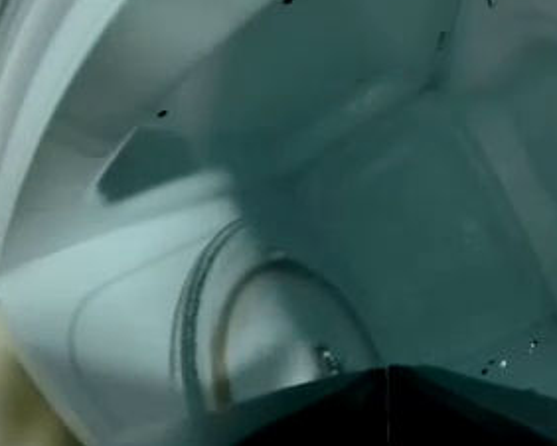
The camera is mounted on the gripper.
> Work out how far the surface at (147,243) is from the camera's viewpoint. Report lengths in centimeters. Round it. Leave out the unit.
15
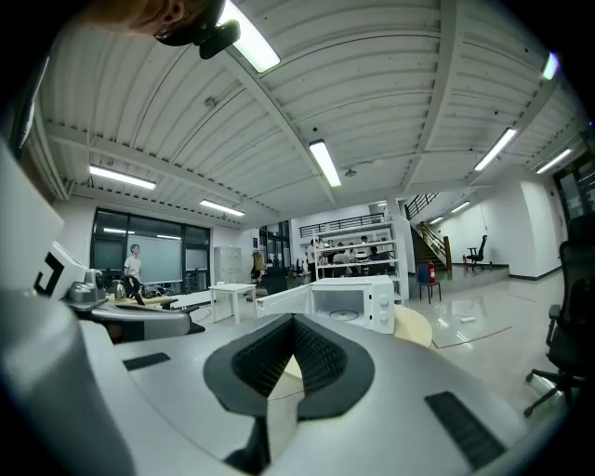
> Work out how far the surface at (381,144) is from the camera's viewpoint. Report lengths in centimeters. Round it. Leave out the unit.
184
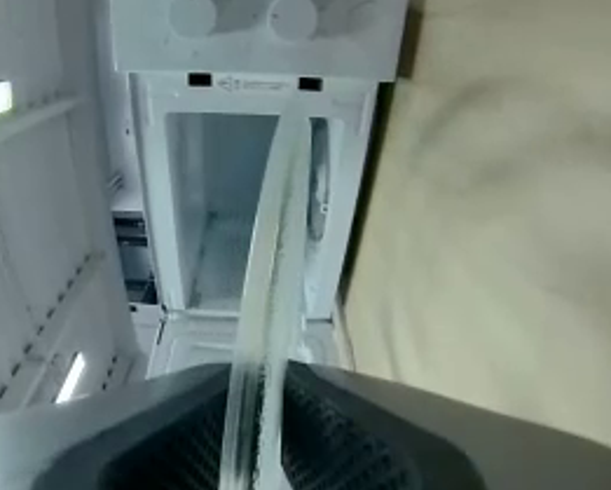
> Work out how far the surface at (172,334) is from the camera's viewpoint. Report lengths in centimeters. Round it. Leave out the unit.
45
